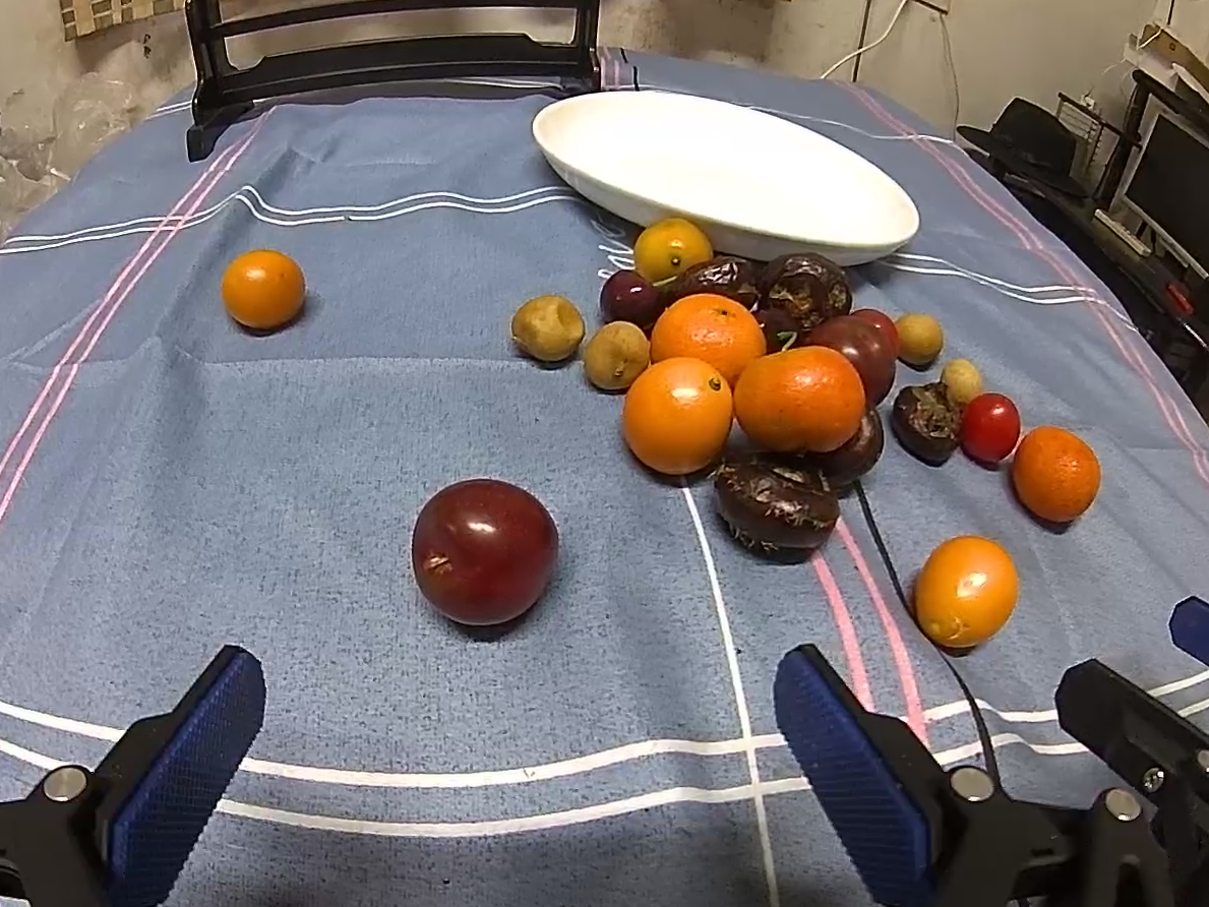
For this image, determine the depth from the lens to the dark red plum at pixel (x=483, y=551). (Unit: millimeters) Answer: About 155 millimeters from the camera.
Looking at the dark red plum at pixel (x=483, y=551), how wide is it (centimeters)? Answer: About 3.9 centimeters.
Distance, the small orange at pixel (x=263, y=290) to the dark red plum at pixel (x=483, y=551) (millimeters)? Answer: It's about 170 millimeters.
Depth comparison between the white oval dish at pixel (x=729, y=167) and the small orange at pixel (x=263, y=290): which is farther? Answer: The white oval dish is farther.
